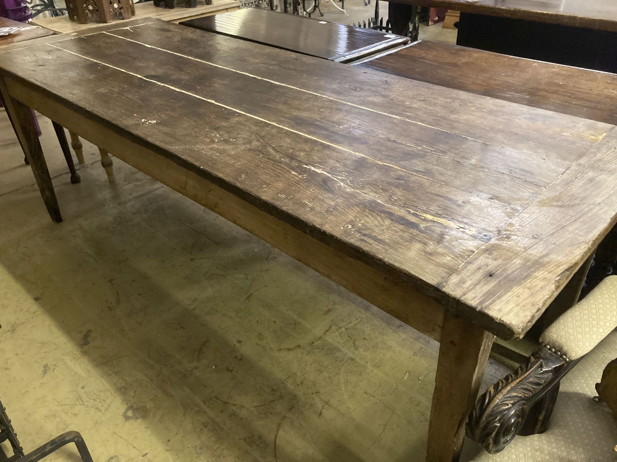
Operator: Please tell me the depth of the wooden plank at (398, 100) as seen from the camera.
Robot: 2369 millimeters.
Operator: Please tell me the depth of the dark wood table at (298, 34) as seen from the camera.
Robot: 3376 millimeters.
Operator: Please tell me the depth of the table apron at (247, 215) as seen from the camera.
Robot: 2074 millimeters.
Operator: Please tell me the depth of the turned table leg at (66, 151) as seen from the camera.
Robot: 3616 millimeters.
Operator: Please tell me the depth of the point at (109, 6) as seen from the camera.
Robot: 3401 millimeters.
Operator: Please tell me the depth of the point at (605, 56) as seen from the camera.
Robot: 3561 millimeters.
